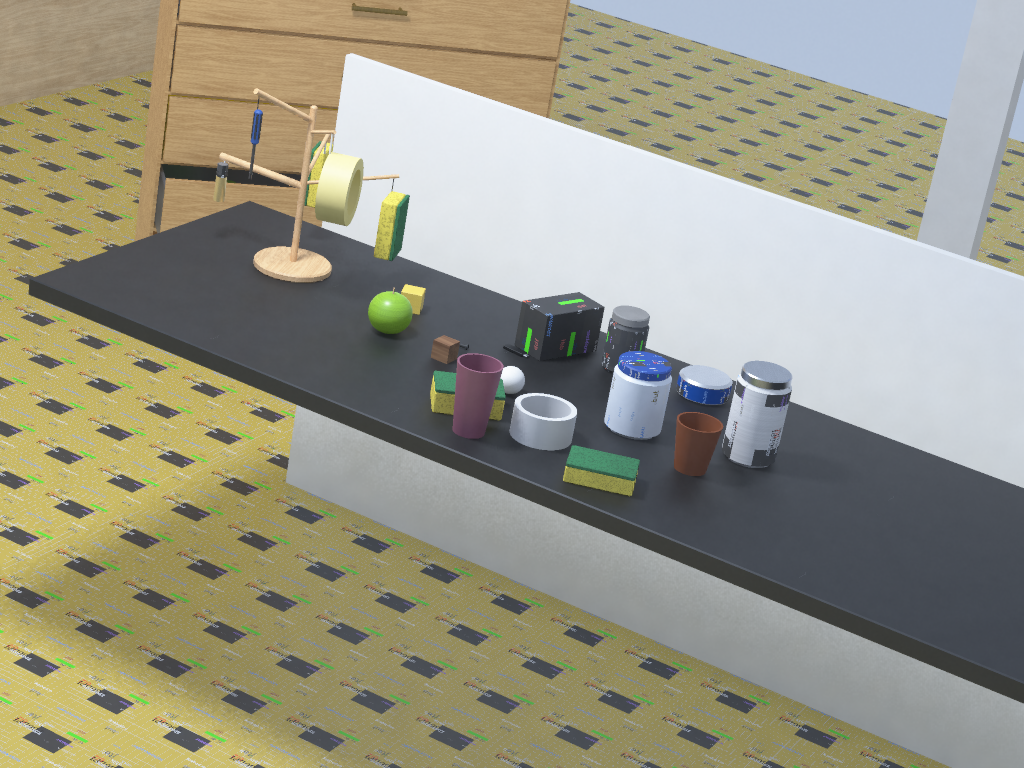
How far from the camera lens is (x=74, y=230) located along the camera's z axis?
5.684m

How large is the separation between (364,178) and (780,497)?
92.5 centimetres

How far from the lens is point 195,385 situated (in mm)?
4984

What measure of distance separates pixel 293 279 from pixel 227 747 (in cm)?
76.8

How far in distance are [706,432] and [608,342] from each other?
37.7 cm

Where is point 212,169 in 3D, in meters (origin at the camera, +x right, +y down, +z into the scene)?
(-0.702, -0.503, 5.449)

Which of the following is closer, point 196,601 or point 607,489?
point 607,489

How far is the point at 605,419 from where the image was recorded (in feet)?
11.488

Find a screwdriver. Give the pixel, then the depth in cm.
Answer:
(255, 136), 369.3 cm

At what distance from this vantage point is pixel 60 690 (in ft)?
12.532

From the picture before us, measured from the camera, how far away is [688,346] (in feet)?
13.431

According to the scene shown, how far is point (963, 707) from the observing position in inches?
158.23

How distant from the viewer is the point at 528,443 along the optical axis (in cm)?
339.4

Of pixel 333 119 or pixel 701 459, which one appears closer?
pixel 701 459

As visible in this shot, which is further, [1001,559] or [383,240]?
[383,240]

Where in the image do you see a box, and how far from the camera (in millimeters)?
[559, 326], 3689 millimeters

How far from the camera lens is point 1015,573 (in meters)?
3.279

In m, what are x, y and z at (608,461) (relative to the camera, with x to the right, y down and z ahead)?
(0.138, 0.111, 3.322)

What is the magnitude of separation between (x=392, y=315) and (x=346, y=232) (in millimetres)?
772
